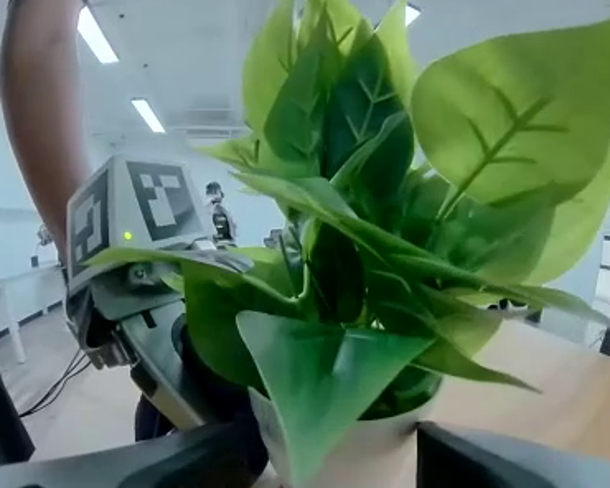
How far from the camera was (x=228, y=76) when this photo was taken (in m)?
3.636

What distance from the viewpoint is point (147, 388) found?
128 mm

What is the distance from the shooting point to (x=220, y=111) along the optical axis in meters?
4.594

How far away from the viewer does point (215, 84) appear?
380.2 centimetres

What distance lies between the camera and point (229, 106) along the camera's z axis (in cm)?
444.0
